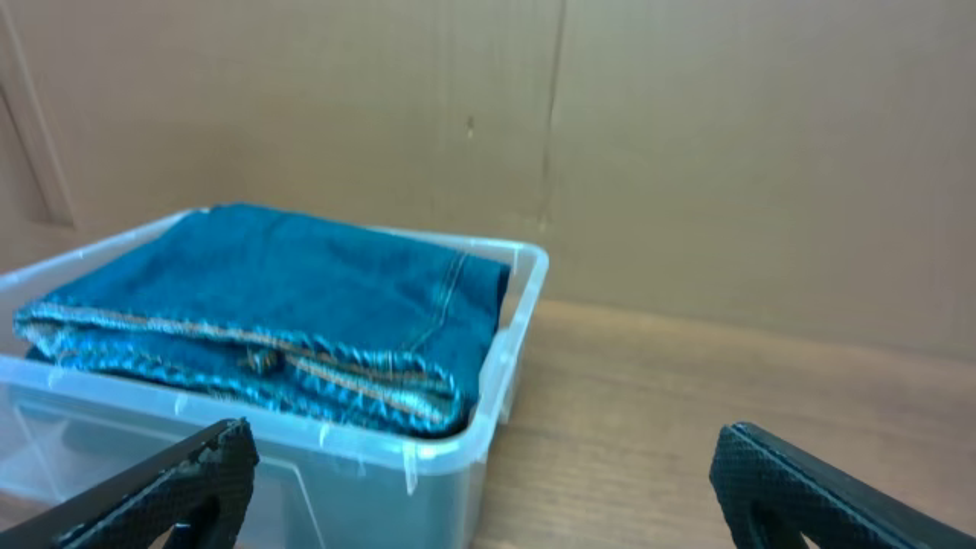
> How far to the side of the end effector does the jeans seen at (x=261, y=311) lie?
From here, 14.9 centimetres left.
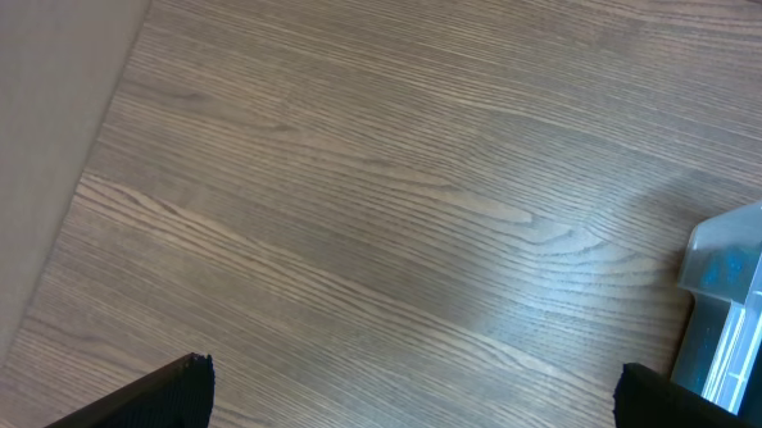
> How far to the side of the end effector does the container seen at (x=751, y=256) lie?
From here, 21.9 centimetres right.
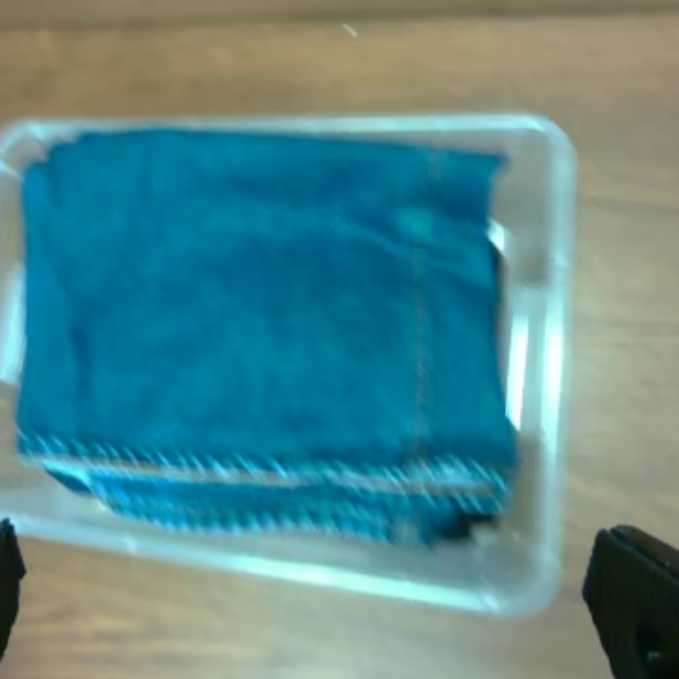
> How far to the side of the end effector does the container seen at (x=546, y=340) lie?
From here, 13.2 centimetres right.
